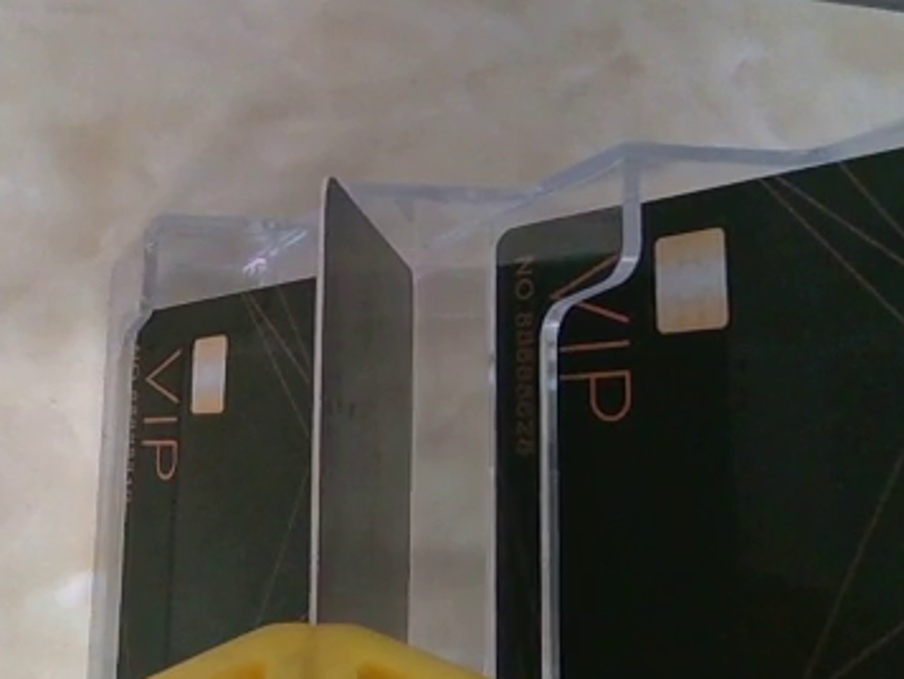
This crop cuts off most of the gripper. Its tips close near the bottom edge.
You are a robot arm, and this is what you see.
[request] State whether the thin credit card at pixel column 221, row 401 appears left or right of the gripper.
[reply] Left
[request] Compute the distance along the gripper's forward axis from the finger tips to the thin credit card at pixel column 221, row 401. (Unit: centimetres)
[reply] Around 5.0 cm
